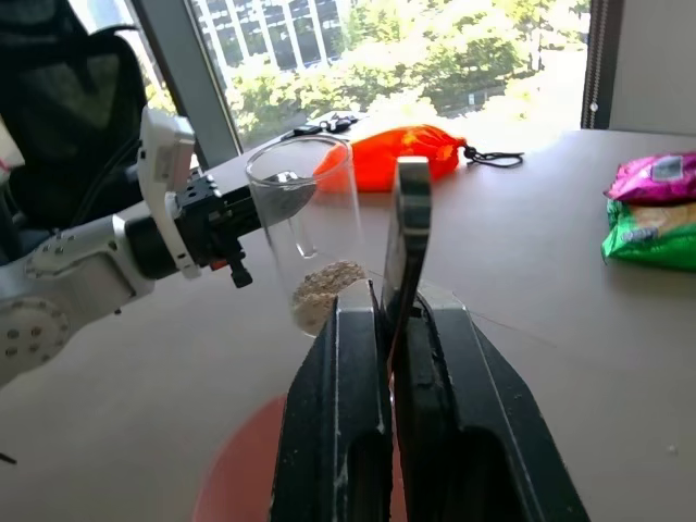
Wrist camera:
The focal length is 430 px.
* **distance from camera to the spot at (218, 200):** 30 centimetres
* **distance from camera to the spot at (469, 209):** 48 centimetres
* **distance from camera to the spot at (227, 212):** 30 centimetres
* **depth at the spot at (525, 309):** 34 centimetres
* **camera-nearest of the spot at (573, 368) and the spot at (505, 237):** The spot at (573, 368)
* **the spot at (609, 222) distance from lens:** 39 centimetres
